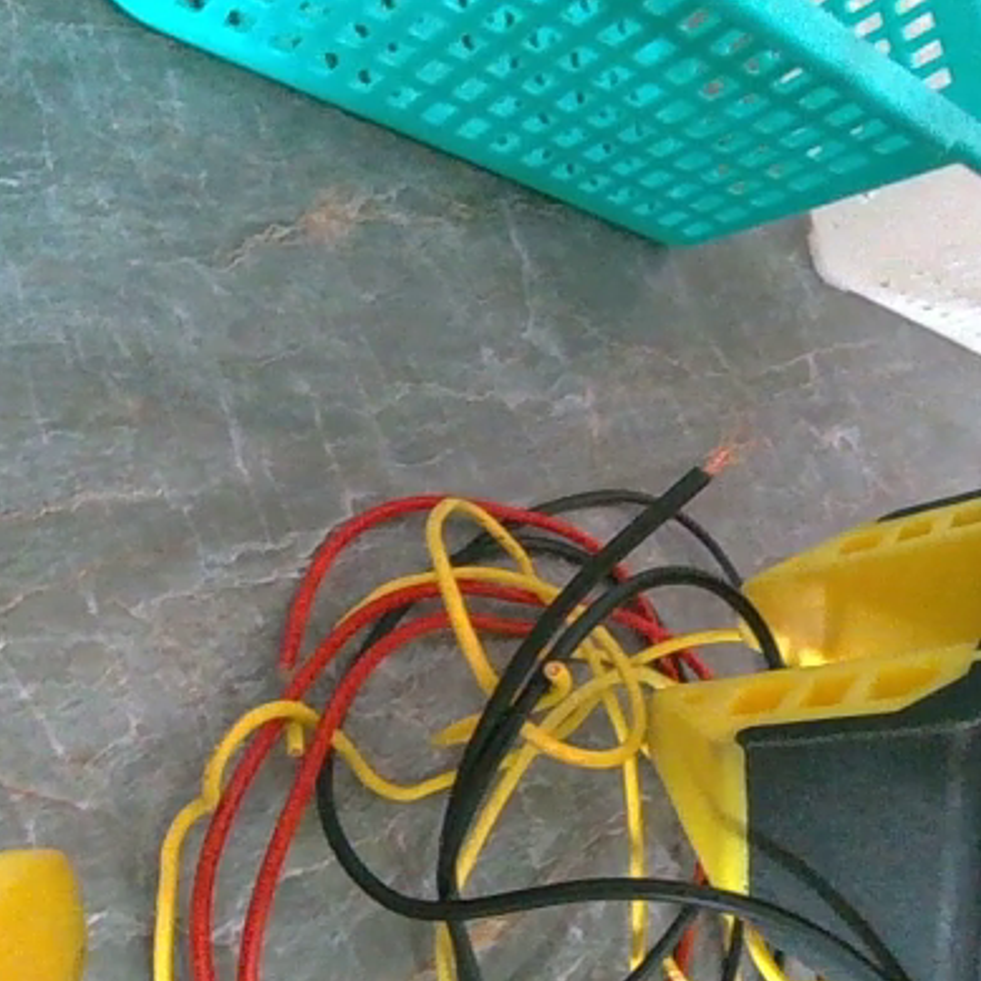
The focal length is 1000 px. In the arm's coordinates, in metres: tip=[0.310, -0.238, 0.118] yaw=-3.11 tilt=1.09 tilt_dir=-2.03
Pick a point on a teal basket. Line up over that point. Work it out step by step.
Teal basket: pixel (583, 49)
Spot straight below the gripper: (158, 943)
Gap right in the image ≈ 0.044 m
Gap up in the image ≈ 0.187 m
Image right, in the arm's axes = (cos(yaw), sin(yaw)) = (cos(-3.11), sin(-3.11)) = (-1.000, -0.032)
Image up, in the arm's axes = (-sin(yaw), cos(yaw)) = (0.032, -1.000)
Move = gap right × image right + gap up × image up = 0.044 × (-1.000, -0.032) + 0.187 × (0.032, -1.000) = (-0.038, -0.188) m
New position = tip + move = (0.310, -0.238) + (-0.038, -0.188) = (0.272, -0.426) m
Length of the move = √((-0.038)² + (-0.188)²) = 0.192 m
Lined up before the move (within 0.02 m)? 0.192 ≥ 0.02, so no
